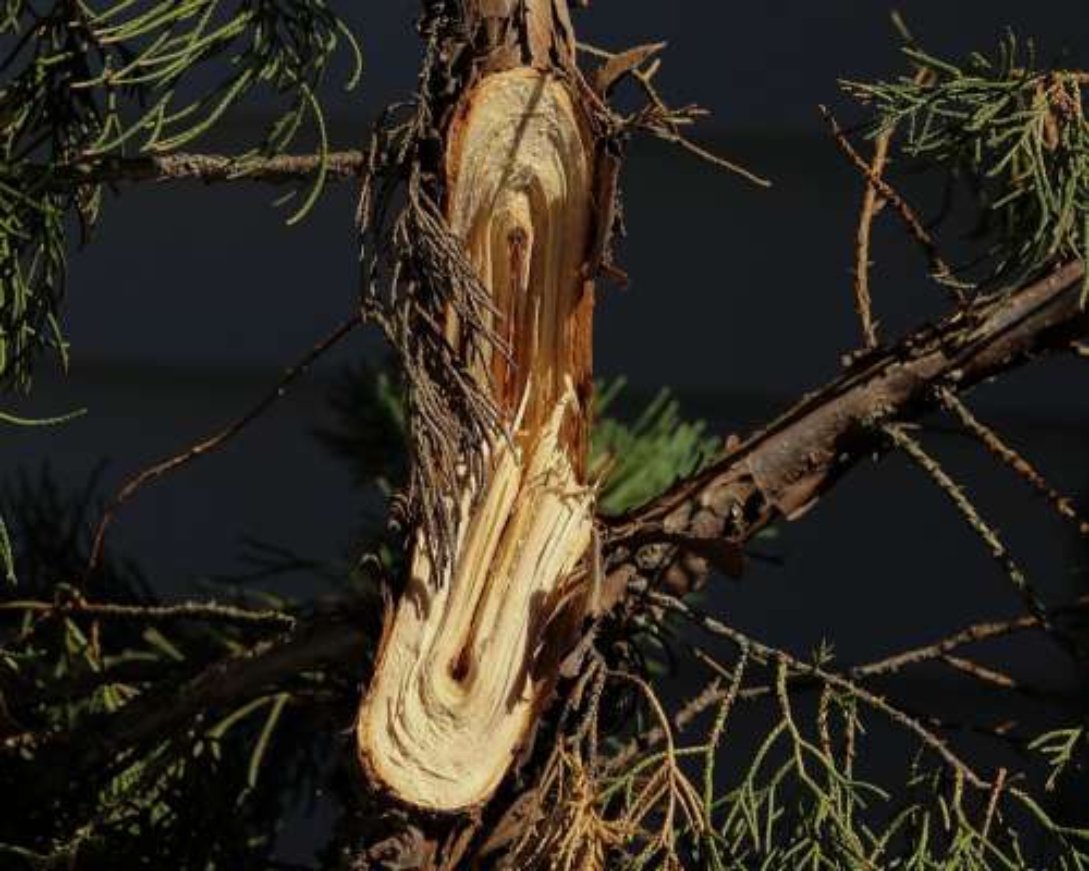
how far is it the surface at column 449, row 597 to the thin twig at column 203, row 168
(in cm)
12.3
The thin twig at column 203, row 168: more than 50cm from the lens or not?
Yes.
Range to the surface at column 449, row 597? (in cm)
72.2
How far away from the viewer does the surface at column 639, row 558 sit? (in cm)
74.8
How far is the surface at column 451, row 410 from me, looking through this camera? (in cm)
71.9
